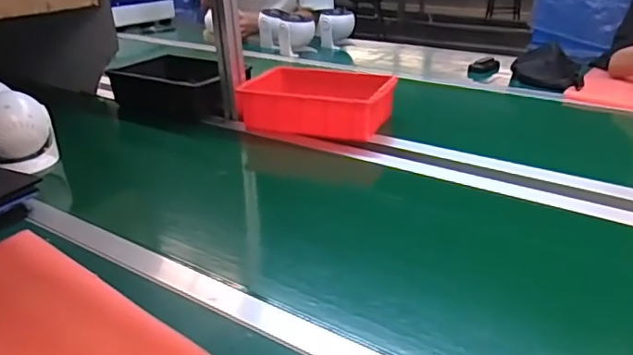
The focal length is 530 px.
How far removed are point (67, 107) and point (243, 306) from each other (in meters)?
0.99

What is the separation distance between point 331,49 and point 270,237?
76.7cm

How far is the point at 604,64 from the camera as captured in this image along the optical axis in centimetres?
138.3

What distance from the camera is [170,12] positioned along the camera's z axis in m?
2.24

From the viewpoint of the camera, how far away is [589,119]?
1.34m

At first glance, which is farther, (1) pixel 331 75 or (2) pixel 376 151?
(1) pixel 331 75

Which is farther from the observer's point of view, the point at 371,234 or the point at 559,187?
the point at 371,234

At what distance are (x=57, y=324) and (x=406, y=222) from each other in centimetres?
72.5

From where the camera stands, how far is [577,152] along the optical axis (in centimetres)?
137.0

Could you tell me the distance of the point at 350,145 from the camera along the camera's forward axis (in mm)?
1048

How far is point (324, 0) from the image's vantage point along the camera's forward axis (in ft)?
6.63

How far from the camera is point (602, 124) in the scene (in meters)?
1.33

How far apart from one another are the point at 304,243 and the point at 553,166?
0.71 meters

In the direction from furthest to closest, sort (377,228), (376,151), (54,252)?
(377,228)
(376,151)
(54,252)

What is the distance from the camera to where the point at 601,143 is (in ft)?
4.38

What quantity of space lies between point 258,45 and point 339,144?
97.1 cm

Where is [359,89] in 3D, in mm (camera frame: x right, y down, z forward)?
(95, -192, 1158)

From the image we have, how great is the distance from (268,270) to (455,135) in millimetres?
632

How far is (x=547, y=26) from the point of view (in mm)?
2239

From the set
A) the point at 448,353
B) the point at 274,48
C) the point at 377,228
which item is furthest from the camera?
the point at 274,48

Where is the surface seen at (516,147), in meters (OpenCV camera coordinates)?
(0.548, -0.082, 1.430)

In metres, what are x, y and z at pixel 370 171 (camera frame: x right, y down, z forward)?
(0.115, -0.012, 1.113)

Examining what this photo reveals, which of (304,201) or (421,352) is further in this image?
(304,201)
